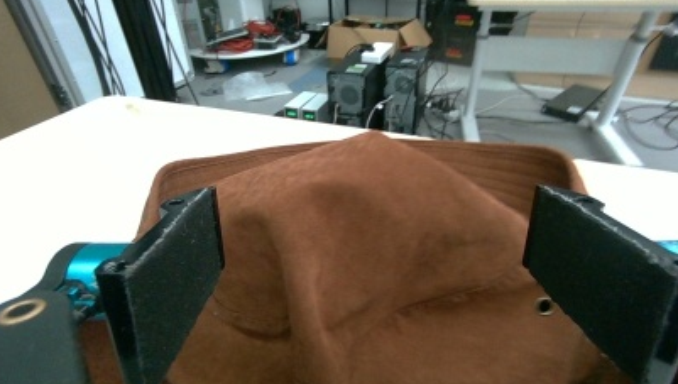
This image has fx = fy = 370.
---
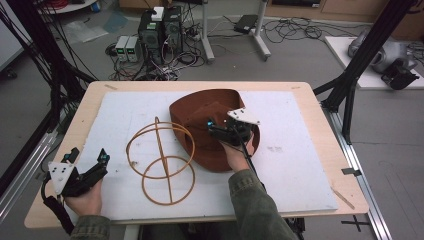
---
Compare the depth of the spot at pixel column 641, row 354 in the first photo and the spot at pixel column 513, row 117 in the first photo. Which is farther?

the spot at pixel column 513, row 117 in the first photo

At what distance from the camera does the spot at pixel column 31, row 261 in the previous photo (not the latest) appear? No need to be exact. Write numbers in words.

twenty-six centimetres

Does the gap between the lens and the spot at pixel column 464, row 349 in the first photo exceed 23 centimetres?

no

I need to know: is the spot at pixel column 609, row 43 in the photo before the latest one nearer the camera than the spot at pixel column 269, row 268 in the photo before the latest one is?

no

